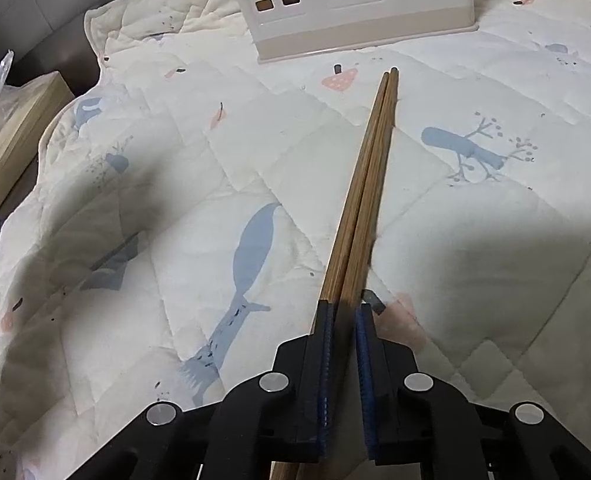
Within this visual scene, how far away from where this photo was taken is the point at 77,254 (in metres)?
0.217

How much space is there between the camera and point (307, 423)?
0.225ft

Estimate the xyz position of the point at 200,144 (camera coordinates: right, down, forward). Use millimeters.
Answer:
(-67, -65, 238)

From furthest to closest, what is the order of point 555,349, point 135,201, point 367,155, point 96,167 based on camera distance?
point 96,167
point 135,201
point 367,155
point 555,349

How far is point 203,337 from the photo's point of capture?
0.149 meters

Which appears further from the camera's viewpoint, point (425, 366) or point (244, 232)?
point (244, 232)

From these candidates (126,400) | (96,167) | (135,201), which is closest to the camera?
(126,400)

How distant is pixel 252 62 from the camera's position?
294 mm

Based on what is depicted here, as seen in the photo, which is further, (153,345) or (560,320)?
(153,345)

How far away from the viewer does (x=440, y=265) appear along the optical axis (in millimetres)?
133

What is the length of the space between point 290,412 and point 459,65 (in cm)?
23.3

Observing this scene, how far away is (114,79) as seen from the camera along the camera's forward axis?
0.385 meters

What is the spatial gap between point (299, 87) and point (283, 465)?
0.231 meters

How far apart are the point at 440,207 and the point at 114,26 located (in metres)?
0.460

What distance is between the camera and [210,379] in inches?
5.38

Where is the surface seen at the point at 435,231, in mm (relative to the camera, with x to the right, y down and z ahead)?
(58, -3, 143)

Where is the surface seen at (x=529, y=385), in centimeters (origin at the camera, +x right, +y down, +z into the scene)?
(7.6, 5.0, 9.5)

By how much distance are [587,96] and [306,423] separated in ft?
0.764

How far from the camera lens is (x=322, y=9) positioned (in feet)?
0.775

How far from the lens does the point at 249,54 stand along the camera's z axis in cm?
30.8

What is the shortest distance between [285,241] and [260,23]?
7.88 inches

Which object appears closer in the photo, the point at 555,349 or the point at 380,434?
the point at 380,434

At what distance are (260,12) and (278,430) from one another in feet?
0.936
